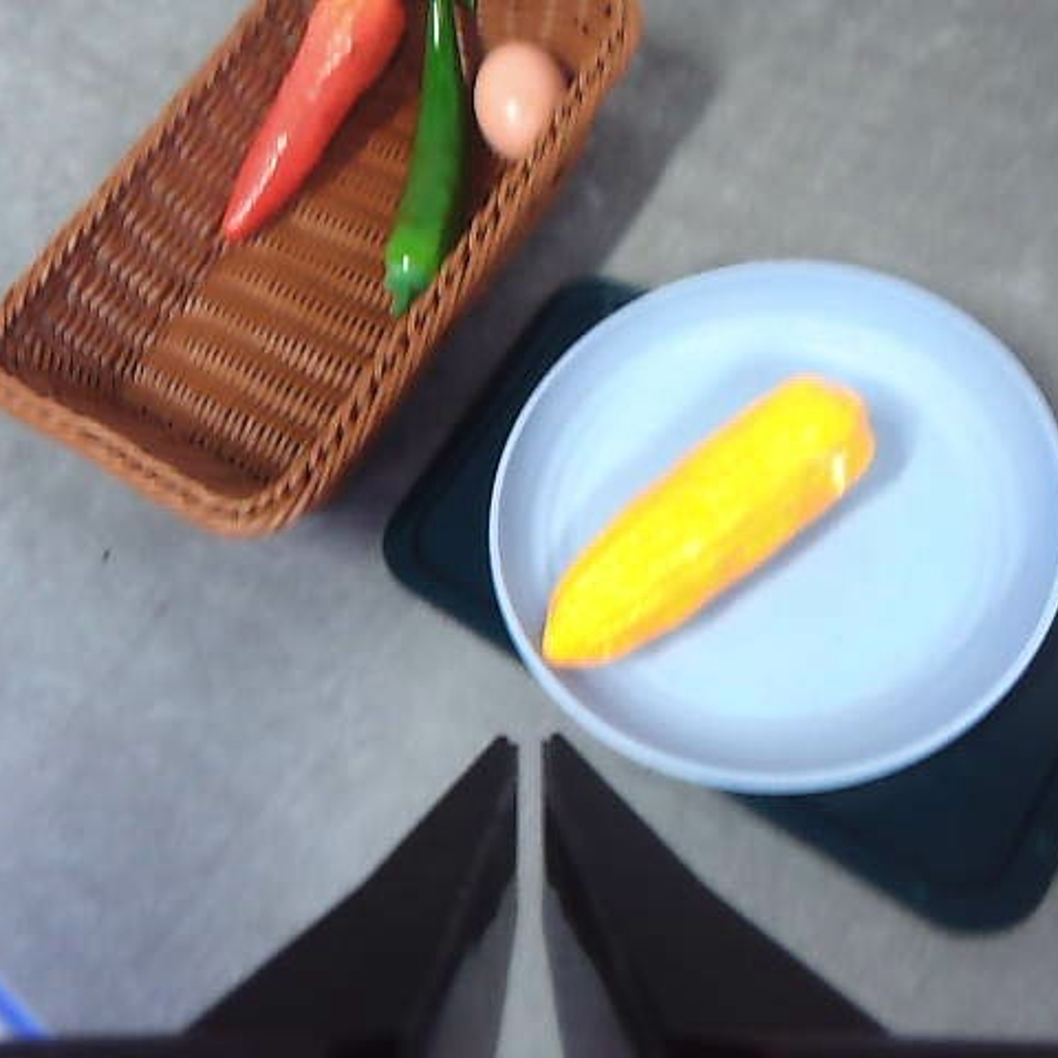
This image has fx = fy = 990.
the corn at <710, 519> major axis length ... 141 mm
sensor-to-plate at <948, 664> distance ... 334 mm
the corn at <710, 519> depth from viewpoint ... 336 mm
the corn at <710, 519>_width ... 45 mm
